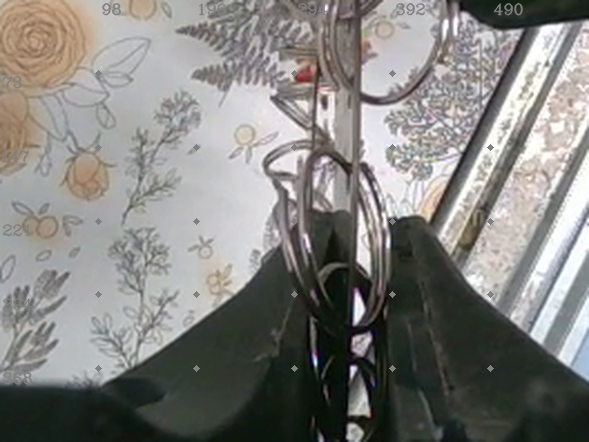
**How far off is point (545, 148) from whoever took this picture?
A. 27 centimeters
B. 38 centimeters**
B

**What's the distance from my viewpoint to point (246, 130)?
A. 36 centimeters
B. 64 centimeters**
A

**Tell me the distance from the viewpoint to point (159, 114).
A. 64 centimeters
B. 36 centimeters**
B

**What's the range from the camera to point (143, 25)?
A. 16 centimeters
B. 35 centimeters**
B

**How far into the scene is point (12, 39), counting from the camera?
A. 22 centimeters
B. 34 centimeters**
B

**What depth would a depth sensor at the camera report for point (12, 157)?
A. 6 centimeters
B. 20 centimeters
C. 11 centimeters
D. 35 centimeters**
D

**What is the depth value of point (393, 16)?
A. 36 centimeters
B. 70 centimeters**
A

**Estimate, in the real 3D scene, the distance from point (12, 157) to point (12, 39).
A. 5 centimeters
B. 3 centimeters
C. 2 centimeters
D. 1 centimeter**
A

